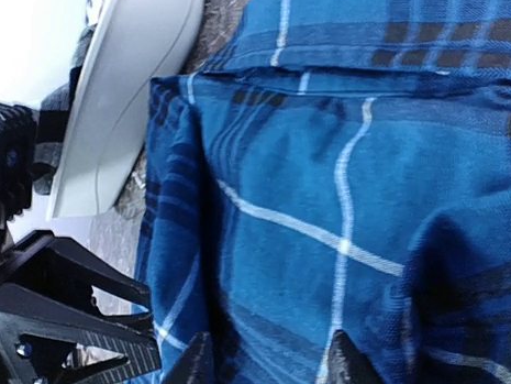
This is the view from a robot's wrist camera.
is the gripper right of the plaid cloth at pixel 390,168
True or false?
false
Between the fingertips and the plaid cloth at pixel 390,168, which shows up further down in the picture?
In the picture, the fingertips appear further down.
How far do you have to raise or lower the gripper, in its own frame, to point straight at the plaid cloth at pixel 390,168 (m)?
It's 0.049 m up.
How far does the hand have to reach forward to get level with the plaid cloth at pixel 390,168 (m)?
Looks like 0.011 m.
